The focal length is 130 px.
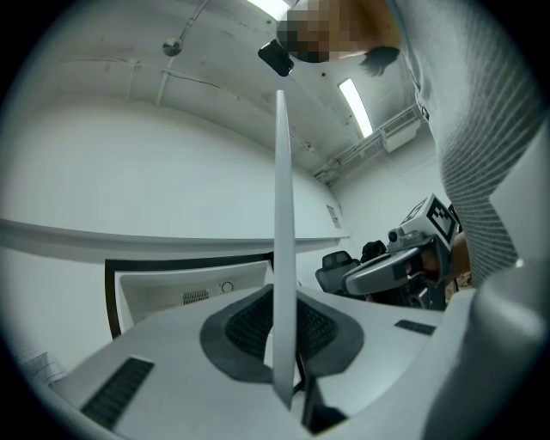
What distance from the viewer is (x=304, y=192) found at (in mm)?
2156

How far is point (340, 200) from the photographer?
300.6cm

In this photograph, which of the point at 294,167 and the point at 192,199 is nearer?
the point at 192,199

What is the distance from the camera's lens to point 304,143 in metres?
2.230

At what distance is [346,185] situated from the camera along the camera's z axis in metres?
2.892

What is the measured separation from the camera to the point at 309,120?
184.2 cm

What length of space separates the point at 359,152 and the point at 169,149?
359.7 cm

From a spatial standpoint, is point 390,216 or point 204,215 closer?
point 204,215

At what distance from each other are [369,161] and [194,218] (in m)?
3.492

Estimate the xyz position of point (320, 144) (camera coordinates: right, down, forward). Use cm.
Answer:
(90.4, -154.9, 236.2)

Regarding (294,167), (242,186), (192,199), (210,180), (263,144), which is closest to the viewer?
(192,199)

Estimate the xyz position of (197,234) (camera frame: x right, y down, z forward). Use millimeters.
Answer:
(-565, 100, 848)

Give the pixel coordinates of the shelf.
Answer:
(282, 224)

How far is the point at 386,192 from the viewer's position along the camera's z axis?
7.499 ft

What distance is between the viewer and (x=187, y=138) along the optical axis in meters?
1.118

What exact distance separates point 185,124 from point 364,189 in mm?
3483

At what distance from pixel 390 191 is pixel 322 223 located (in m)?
1.827

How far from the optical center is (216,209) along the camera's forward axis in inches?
40.83
